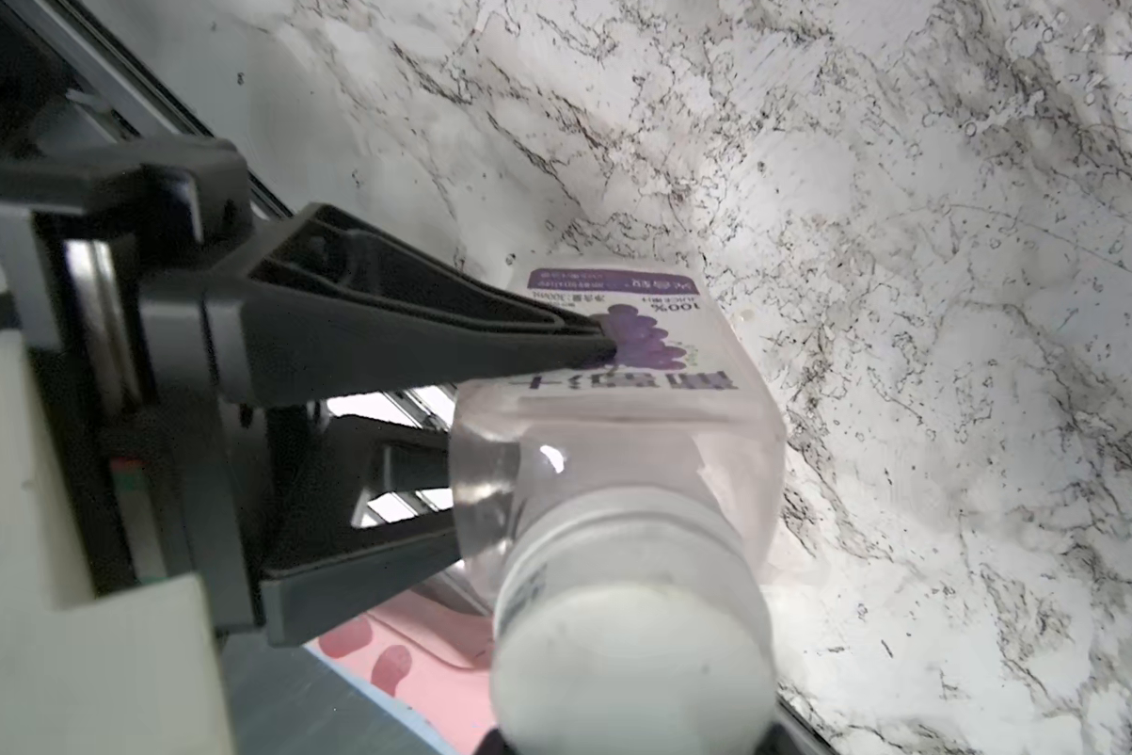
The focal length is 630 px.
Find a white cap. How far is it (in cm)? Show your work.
Location: (608, 726)
Endpoints: (495, 644), (771, 644)
Size in the image = 771 − 495 = 276 px
Physical size ≈ 3.7 cm
Depth = focal length × physical size / size in the image = 630 × 3.7 / 276 = 8.4 cm
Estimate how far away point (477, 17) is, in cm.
24.2
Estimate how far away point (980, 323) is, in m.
0.30
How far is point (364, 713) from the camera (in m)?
0.30
